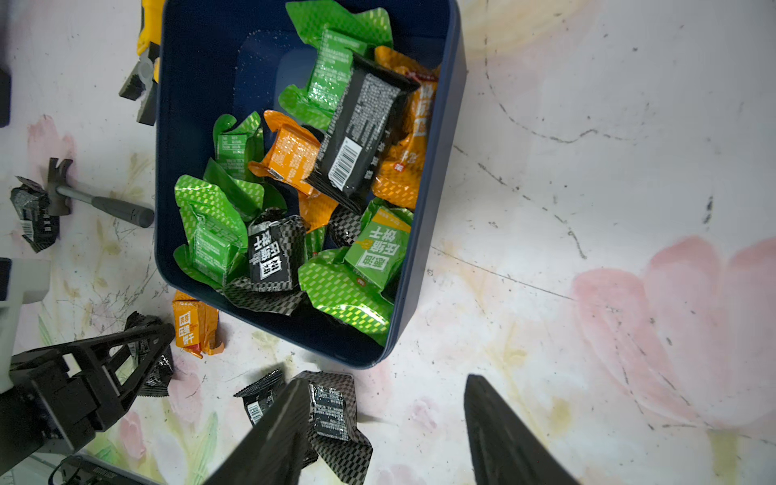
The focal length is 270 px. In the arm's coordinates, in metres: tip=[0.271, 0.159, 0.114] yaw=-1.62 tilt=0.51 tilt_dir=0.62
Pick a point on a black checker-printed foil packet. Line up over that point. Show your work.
Black checker-printed foil packet: at (346, 455)
Spot straight below the gripper: (434, 305)
Offset right in the image: about -0.061 m
Offset up in the image: about -0.107 m
Image right, in the arm's axes = (cos(yaw), sin(yaw)) = (cos(-1.62), sin(-1.62)) = (-0.049, -0.999)
Image up, in the arm's axes = (-sin(yaw), cos(yaw)) = (0.999, -0.049)
Move = offset right * image right + offset up * image up = -0.061 * (-0.049, -0.999) + (-0.107) * (0.999, -0.049) = (-0.104, 0.066) m
New position = tip + move = (0.271, 0.159) + (-0.104, 0.066) = (0.167, 0.225) m
Length of the move = sqrt((-0.104)^2 + 0.066^2) = 0.123 m
Already lined up (within 0.02 m)? 0.123 >= 0.02, so no
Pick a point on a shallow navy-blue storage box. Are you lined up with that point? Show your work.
Shallow navy-blue storage box: at (235, 53)
Spot straight below the gripper: (434, 305)
Offset right in the image: about -0.159 m
Offset up in the image: about 0.181 m
Image right, in the arm's axes = (cos(yaw), sin(yaw)) = (cos(-1.62), sin(-1.62)) = (-0.049, -0.999)
Image up, in the arm's axes = (-sin(yaw), cos(yaw)) = (0.999, -0.049)
Move = offset right * image right + offset up * image up = -0.159 * (-0.049, -0.999) + 0.181 * (0.999, -0.049) = (0.189, 0.150) m
New position = tip + move = (0.271, 0.159) + (0.189, 0.150) = (0.460, 0.309) m
Length of the move = sqrt(0.189^2 + 0.150^2) = 0.241 m
Lined up (within 0.02 m)? 0.241 >= 0.02, so no
